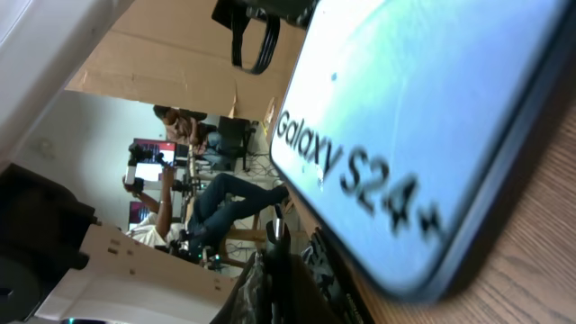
Input: what is the distance from camera to pixel <130, 261> minus the distance to pixel <89, 24>
Answer in cm. Reply in plain English.
Output: By about 10 cm.
Input: Estimate the true distance between pixel <89, 24> and pixel <30, 99>. Answer in cm. Reply in plain English.
Output: About 5 cm, straight-line.
Input: Of the two, pixel <118, 188> and pixel <561, 292>, which one is farther back? Reply in plain English.
Output: pixel <118, 188>
Input: Could you figure out which of pixel <30, 99> and pixel <40, 147> is farther away? Reply in plain English.
Output: Pixel <40, 147> is farther.
Input: Please give distance of pixel <130, 261> from pixel <118, 188>. Answer in cm. Reply in plain English.
Output: It comes to 384 cm.
Input: Need depth of pixel <97, 183> from the camera. Answer in cm. Reply in plain English.
Output: The depth is 353 cm.
